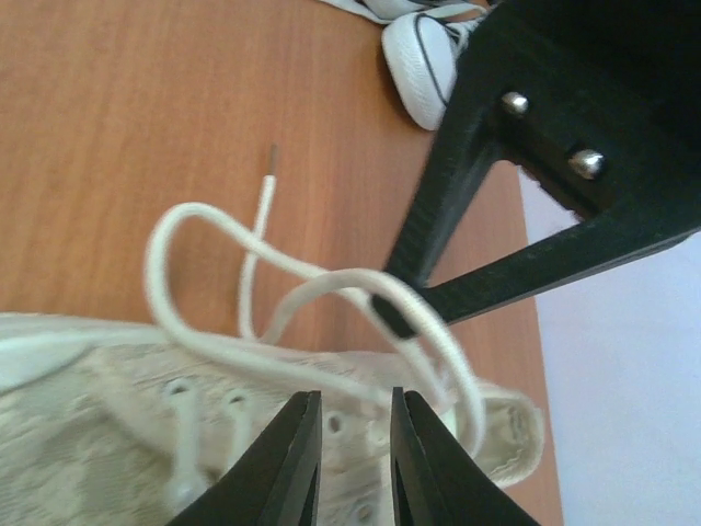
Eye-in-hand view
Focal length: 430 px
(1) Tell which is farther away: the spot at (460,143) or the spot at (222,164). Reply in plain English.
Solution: I think the spot at (222,164).
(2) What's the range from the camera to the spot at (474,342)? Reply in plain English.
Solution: About 362 millimetres.
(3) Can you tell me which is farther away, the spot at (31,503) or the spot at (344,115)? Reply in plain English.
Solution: The spot at (344,115).
